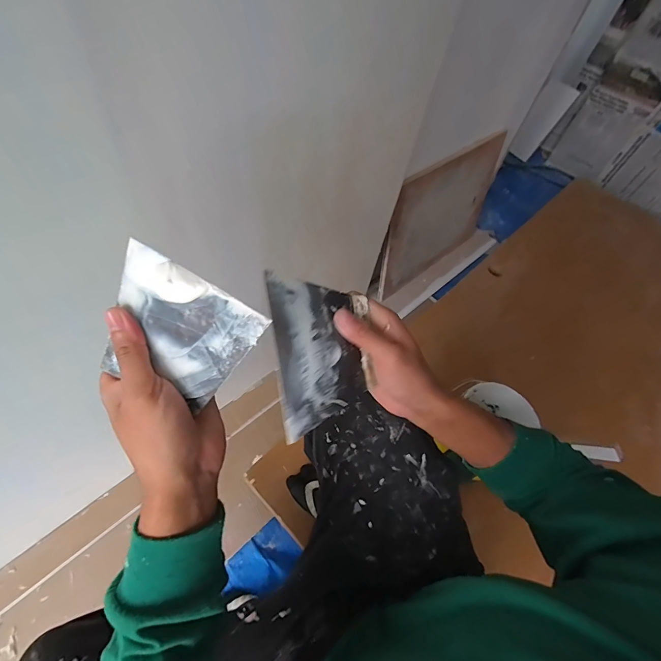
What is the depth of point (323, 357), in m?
0.320
